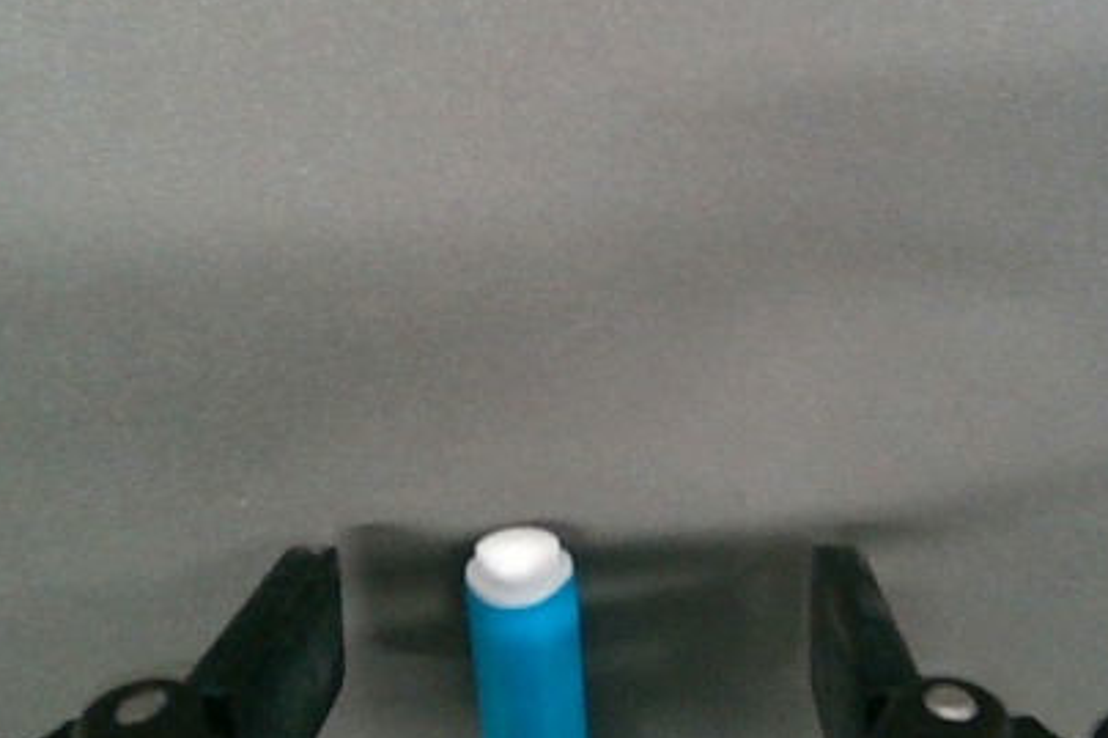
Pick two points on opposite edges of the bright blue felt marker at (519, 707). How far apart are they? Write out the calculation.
True size ~ 1.5 cm
Opposite edges: (481, 710), (583, 703)
Size in the image = sqrt((583 - 481)**2 + (710 - 703)**2) = 102 px
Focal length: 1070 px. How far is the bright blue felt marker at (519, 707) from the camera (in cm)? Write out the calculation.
Depth = focal length * true size / size in the image = 1070 * 1.5 / 102 = 15.7 cm
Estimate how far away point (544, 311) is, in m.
0.149
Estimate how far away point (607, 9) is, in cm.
14.0
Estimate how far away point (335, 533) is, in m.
0.156
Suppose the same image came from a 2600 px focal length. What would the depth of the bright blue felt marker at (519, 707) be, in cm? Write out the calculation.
Depth = focal length * true size / size in the image = 2600 * 1.5 / 102 = 38.2 cm
